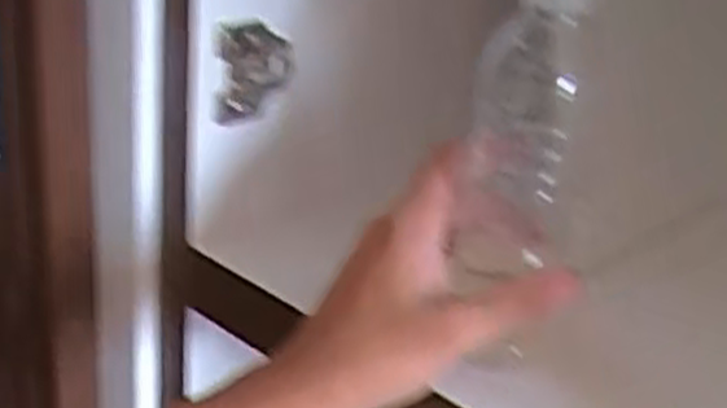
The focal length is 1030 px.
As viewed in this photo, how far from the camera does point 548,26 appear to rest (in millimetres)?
433

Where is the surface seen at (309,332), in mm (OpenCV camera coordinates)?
(-24, 57, 461)

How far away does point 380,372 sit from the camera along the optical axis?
1.408ft

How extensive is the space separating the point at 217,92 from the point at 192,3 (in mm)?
58

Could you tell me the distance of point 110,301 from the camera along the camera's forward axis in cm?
58.9

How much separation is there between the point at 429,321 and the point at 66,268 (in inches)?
9.82

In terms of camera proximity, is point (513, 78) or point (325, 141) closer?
point (513, 78)

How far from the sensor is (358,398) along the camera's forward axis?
16.90 inches

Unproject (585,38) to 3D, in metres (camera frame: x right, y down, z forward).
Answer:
(0.093, -0.070, 0.434)

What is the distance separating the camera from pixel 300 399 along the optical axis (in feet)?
1.407

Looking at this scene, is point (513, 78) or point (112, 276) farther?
point (112, 276)

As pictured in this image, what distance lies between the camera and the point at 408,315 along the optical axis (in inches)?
16.99

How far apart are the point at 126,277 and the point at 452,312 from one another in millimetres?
220

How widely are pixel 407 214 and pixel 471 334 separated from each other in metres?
0.068

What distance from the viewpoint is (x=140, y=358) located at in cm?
61.0

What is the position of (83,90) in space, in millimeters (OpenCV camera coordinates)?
(-159, -65, 603)

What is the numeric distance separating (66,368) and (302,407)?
9.89 inches

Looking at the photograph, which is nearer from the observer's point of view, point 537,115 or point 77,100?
point 537,115

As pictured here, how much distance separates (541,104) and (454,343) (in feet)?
0.375

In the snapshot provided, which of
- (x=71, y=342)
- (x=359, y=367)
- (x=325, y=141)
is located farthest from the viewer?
(x=325, y=141)

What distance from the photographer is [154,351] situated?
60.9 cm

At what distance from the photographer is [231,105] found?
55.4 cm

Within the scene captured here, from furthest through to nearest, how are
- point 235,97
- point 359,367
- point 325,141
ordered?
point 325,141 → point 235,97 → point 359,367
